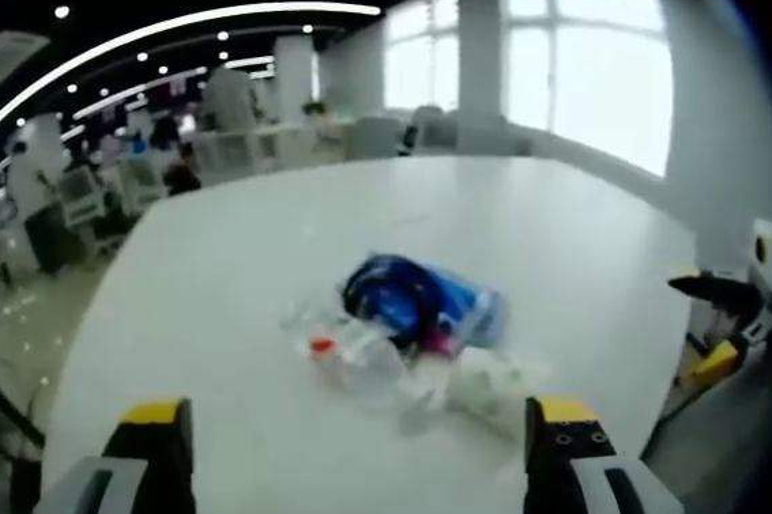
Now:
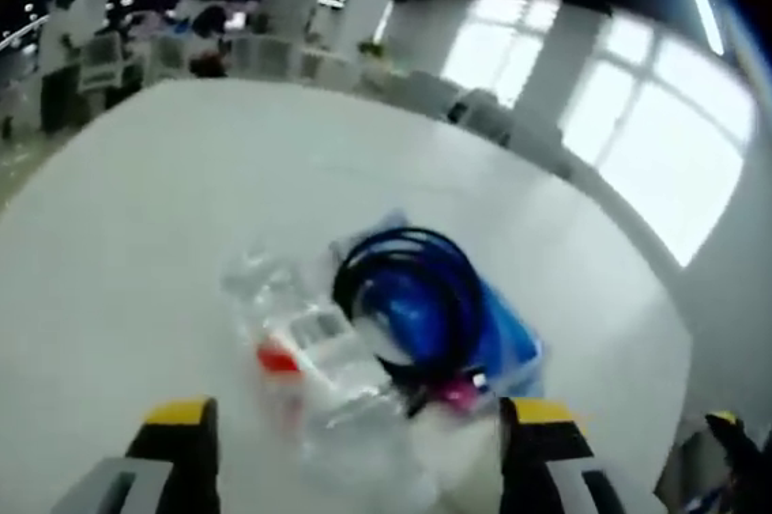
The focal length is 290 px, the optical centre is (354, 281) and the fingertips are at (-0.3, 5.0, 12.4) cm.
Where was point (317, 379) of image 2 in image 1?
[344, 345]
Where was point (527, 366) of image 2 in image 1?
[478, 307]
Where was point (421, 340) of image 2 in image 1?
[403, 319]
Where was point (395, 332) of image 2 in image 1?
[388, 321]
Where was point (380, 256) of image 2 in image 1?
[365, 281]
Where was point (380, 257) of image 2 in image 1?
[366, 282]
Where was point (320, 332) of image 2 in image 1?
[340, 326]
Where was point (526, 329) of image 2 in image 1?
[472, 289]
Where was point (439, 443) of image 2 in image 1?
[437, 375]
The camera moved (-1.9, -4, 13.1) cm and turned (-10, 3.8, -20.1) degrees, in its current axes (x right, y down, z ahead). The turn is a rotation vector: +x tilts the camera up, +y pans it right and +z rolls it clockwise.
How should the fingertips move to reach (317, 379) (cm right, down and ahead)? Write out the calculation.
Match in image 1: (344, 345)
Lens distortion: small
With the camera's turn undone = (344, 345) rotated by (10, -3.8, 20.1) degrees = (313, 284)
Shift in y = 284 - 379 = -95 px
Pixels from centre = 284 - 281 = 3 px
Depth = (focal length · move down - pixels from centre · move ahead) / shift = (290 · (-4) - 3 · 13.1) / (-95) = (-1160 - 39.3) / (-95) = -1199.3 / (-95) = 12.6 cm
Right of the camera ≈ -1.7 cm
Down from the camera ≈ 4.5 cm
From the fingertips = (right, down, depth) - fingertips = (-1.7, 4.5, 12.6) - (-0.3, 5.0, 12.4) = (-1.4, -0.5, 0.2) cm
Between the fingers? yes
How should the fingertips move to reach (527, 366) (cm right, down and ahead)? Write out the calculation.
Match in image 1: (478, 307)
Lens distortion: too large to triangulate
Depth ≈ 16.8 cm
Right of the camera ≈ 11.9 cm
Down from the camera ≈ 5.9 cm
From the fingertips = (right, down, depth) - fingertips = (11.9, 5.9, 16.8) - (-0.3, 5.0, 12.4) = (12.2, 0.9, 4.4) cm
Between the fingers? no
